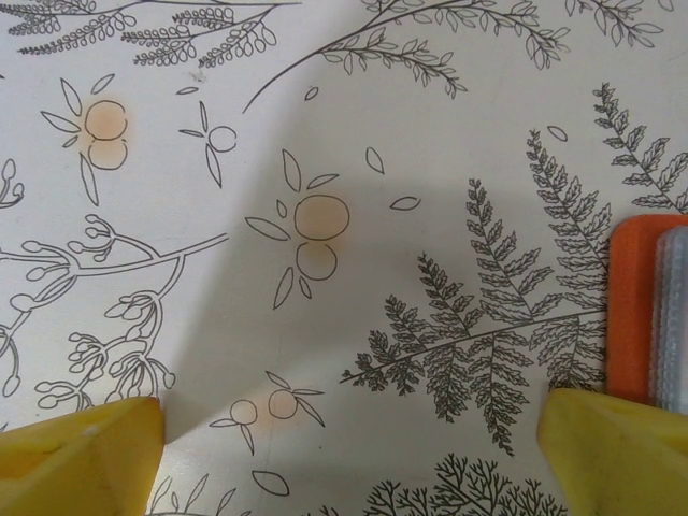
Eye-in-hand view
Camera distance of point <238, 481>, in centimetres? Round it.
9 centimetres
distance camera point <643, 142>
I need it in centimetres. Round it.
10 centimetres
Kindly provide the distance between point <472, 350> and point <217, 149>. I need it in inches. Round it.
3 inches
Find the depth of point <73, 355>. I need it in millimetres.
98 millimetres
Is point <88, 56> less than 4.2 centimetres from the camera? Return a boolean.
false
